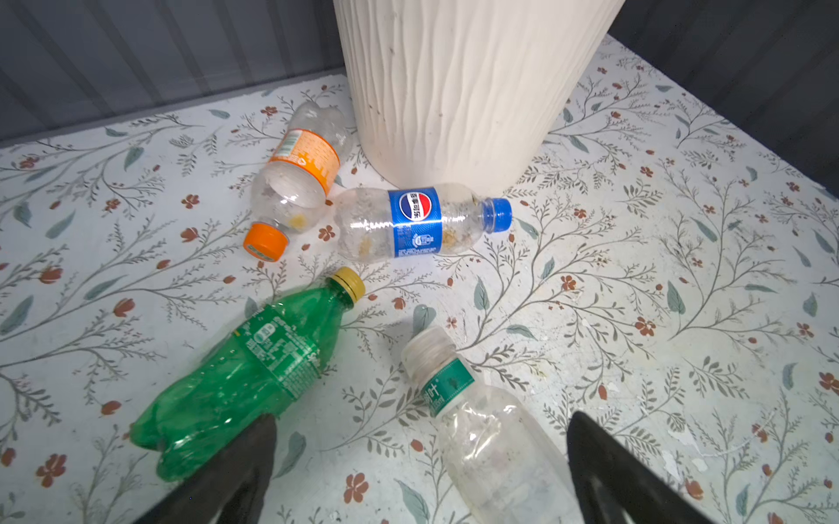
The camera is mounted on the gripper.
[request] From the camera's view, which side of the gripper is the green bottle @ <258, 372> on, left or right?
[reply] left
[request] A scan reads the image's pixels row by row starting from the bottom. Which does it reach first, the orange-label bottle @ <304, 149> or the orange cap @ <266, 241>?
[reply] the orange cap
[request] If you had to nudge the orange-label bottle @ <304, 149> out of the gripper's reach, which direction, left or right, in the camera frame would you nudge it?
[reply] left
